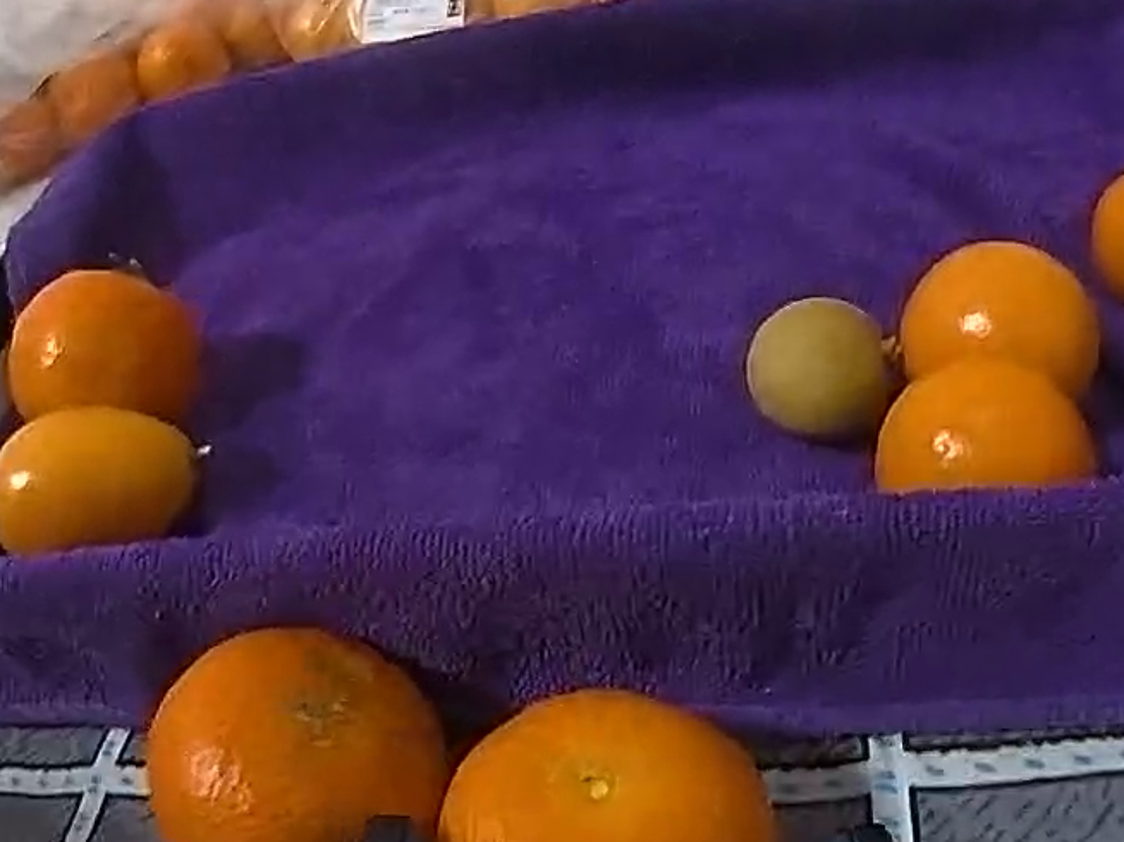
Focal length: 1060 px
Which way, right or left in the camera's view, would the yellow-green fruit seen at 818,358 move if kicked on the side turned toward the large orange seen at 282,739? right
Seen from the camera, does reaching the yellow-green fruit seen at 818,358 from its left put the hand between the large orange seen at 282,739 and the yellow-green fruit seen at 818,358? yes
